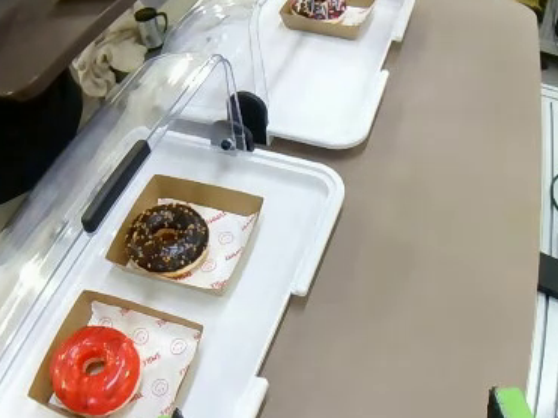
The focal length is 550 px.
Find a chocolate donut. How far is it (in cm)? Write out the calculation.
Pixel: (167, 238)
Edge pixels: (127, 239), (208, 239)
Apparent span = 208 − 127 = 81 px
True span ≈ 9.2 cm
Distance = focal length × true span / apparent span = 550 × 9.2 / 81 = 62.5 cm
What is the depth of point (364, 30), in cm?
86.8
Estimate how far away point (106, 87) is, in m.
1.697
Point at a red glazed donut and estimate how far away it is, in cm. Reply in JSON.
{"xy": [95, 396], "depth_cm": 48.1}
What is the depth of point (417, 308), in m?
0.571
